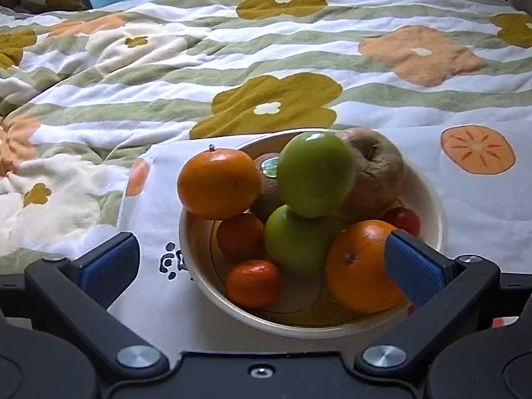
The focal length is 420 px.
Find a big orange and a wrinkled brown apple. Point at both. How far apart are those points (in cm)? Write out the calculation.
Big orange: at (219, 183), depth ≈ 29.0 cm
Wrinkled brown apple: at (373, 174), depth ≈ 29.4 cm
Difference in the image plane ≈ 11.0 cm
Depth difference = 29.4 − 29.0 = 0.4 cm
Straight-line distance = √(difference in the image plane² + depth difference²) = √(11.0² + 0.4²) = 11.0 cm
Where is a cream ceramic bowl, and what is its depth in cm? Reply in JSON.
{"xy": [431, 196], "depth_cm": 30.9}
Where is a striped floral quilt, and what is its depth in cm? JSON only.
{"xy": [297, 57], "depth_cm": 92.8}
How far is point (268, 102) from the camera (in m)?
0.80
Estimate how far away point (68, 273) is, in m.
0.10
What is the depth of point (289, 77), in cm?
85.7
